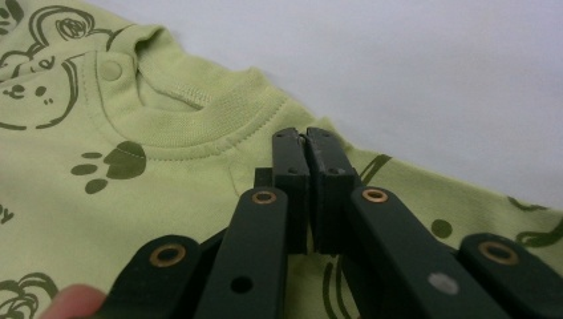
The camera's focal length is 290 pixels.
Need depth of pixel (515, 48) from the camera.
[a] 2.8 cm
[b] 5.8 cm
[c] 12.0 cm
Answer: [c]
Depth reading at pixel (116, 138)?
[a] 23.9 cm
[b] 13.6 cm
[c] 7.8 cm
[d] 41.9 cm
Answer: [b]
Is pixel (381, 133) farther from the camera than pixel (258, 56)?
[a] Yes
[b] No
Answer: [b]
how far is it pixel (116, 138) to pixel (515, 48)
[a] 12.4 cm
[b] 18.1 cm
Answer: [b]
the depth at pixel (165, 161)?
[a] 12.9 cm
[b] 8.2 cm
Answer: [a]
